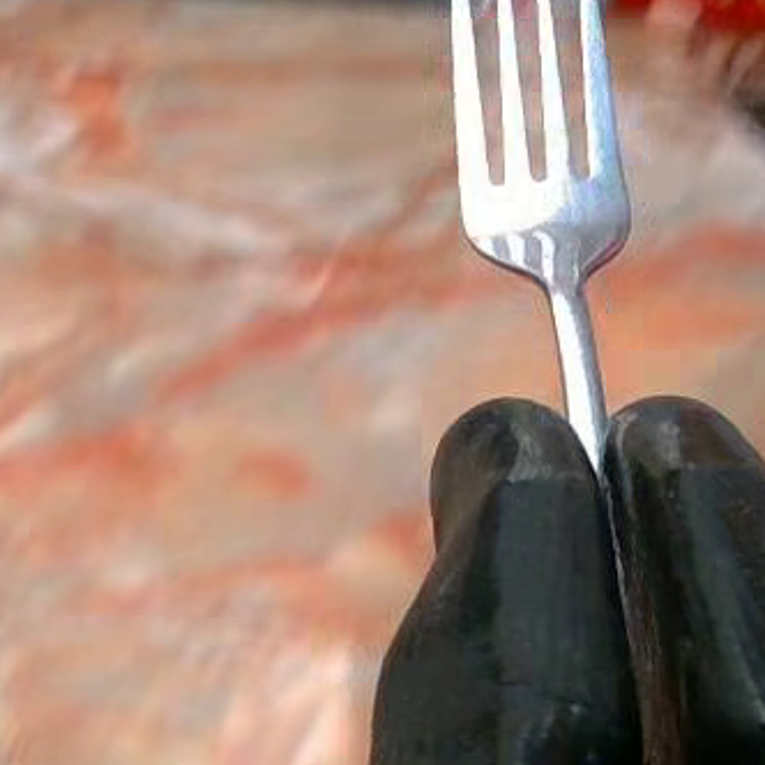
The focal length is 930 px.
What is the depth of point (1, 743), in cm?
20.4
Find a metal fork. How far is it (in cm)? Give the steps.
Pixel: (554, 229)
Edge pixels: (464, 219), (626, 196)
Apparent span = √((626 - 464)² + (219 - 196)²) = 164 px
Real span ≈ 2.2 cm
Distance = focal length · real span / apparent span = 930 · 2.2 / 164 = 12.5 cm
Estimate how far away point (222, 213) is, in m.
0.396
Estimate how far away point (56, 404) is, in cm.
29.4
